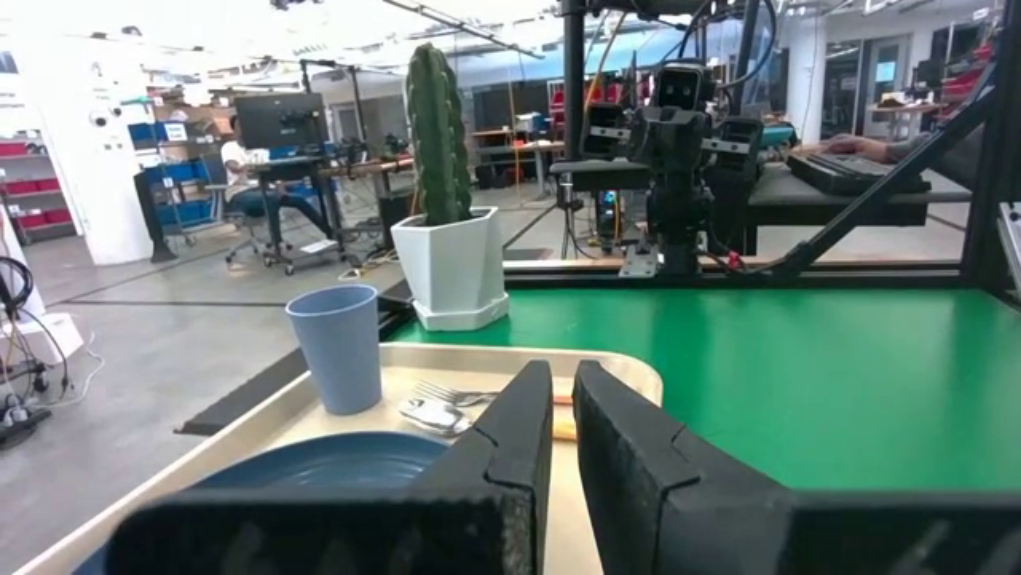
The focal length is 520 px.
Left or right: which direction should I push the cup to widen its gap from the photo's centre line?
Answer:
left
Where would you grab the cup, its left or right side, to pull it out toward the nearest side edge of the image?
Answer:
left
